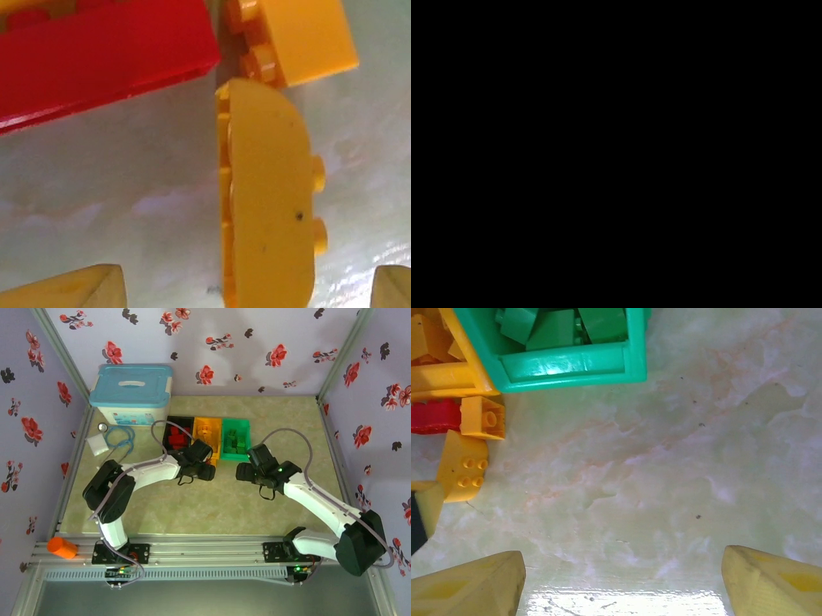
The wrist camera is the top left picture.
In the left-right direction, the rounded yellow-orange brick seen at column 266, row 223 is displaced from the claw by 0.4 centimeters to the right.
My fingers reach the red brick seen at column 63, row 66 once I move 4.1 centimeters to the left, 3.4 centimeters up and 2.3 centimeters forward.
